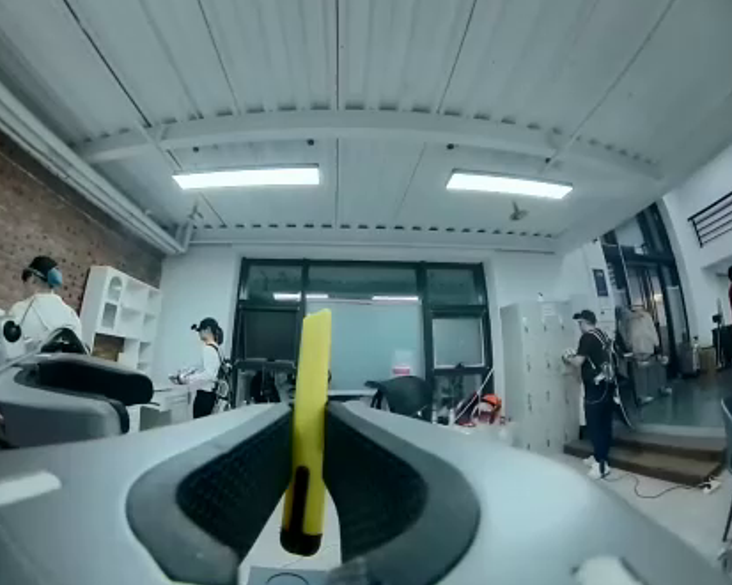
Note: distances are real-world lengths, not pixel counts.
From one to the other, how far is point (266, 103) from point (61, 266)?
2.301 metres

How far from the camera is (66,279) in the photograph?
1.475 m

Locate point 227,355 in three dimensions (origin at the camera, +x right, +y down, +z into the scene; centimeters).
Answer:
(-170.8, 82.7, 303.4)

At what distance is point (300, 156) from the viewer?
6.694 feet

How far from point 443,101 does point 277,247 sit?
8.176 feet

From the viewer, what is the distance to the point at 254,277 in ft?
11.450

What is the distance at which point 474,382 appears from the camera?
3.488 meters

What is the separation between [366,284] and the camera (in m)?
3.678

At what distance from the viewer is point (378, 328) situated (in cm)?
354.8

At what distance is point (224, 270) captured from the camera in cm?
314.3

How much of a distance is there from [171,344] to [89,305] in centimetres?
122.8

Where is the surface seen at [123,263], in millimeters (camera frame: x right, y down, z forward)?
(-2715, -295, 2233)

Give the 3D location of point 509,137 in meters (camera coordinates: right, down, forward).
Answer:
(1.097, -1.096, 1.733)

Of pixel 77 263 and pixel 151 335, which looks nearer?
pixel 77 263

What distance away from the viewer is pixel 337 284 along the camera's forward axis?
3.627 meters

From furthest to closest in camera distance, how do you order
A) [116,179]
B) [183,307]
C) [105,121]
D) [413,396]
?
[183,307] > [116,179] > [105,121] > [413,396]

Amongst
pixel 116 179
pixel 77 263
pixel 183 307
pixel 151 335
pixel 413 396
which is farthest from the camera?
pixel 183 307

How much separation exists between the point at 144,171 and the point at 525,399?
4603mm

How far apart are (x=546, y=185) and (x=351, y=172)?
165.9 cm

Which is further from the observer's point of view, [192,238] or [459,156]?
[192,238]

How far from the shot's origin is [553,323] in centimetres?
297.6

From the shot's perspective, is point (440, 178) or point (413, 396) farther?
point (440, 178)

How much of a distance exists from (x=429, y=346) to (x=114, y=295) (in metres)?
3.690
